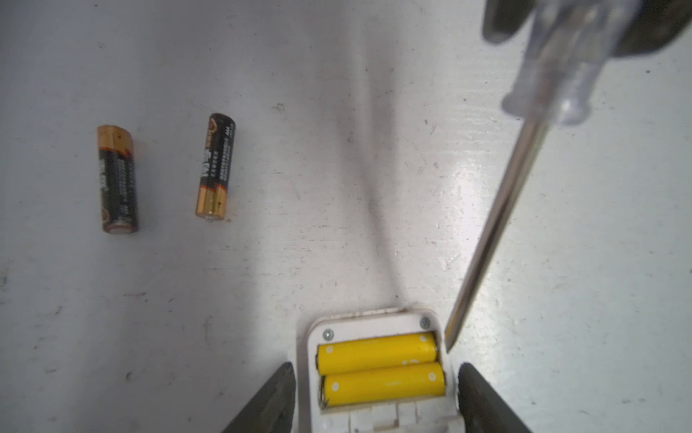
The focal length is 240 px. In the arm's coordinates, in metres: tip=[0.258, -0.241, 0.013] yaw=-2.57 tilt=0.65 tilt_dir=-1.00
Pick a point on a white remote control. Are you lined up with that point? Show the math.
White remote control: at (370, 326)
Where the gripper would land, going straight down: (370, 377)
Gap right in the picture ≈ 0.000 m
Gap up in the picture ≈ 0.019 m
Picture right, in the arm's axes = (cos(yaw), sin(yaw)) = (cos(-2.57), sin(-2.57)) = (-0.841, -0.541)
Picture up, in the arm's axes = (-sin(yaw), cos(yaw)) = (0.541, -0.841)
Move = gap right · picture right + gap up · picture up = 0.000 · (-0.841, -0.541) + 0.019 · (0.541, -0.841) = (0.010, -0.016) m
Target = tip + move = (0.258, -0.241) + (0.010, -0.016) = (0.268, -0.257) m
Length of the move = √(0.010² + (-0.016)²) = 0.019 m
Lined up (within 0.02 m)? 0.019 < 0.02, so yes
